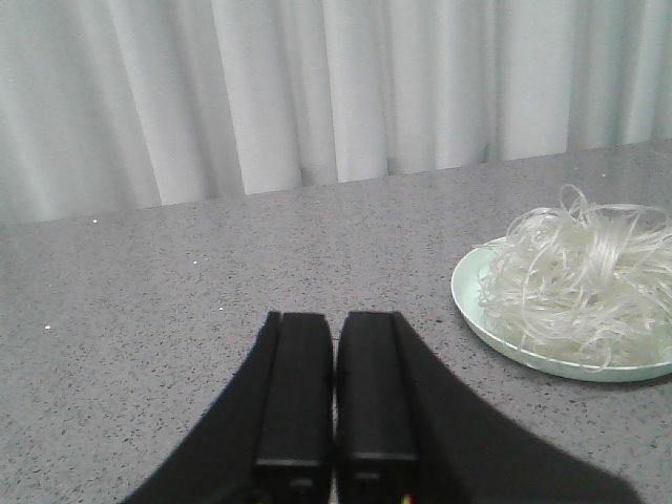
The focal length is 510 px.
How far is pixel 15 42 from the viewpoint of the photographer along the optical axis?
2.041 ft

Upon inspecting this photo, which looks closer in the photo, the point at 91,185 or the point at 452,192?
the point at 452,192

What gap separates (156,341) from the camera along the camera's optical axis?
0.423m

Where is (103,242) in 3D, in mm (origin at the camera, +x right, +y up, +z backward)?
(-279, -16, -619)

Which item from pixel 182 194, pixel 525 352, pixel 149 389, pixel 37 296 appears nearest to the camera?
pixel 525 352

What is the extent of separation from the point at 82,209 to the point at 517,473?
76.4 cm

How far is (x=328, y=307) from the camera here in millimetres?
439

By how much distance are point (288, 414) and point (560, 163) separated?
2.222ft

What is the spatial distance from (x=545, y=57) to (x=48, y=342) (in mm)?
639

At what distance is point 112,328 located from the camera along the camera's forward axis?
45.0cm

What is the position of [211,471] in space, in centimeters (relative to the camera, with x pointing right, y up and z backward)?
(-1.6, -3.1, -6.6)

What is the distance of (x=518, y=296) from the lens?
0.337 meters

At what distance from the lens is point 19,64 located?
0.632 m

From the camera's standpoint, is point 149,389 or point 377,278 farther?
point 377,278

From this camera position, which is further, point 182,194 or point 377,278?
point 182,194

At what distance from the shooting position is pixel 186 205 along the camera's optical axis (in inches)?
27.57

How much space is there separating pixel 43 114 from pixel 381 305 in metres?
0.515

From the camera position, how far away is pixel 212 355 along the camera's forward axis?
15.63 inches

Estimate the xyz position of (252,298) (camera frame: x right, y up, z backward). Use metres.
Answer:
(-0.076, -0.063, -0.465)

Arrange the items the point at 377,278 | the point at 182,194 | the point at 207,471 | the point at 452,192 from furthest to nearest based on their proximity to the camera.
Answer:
the point at 182,194 > the point at 452,192 > the point at 377,278 > the point at 207,471

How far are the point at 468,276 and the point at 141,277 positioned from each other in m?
0.325

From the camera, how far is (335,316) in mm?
425

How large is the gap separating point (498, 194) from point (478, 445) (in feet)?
1.878
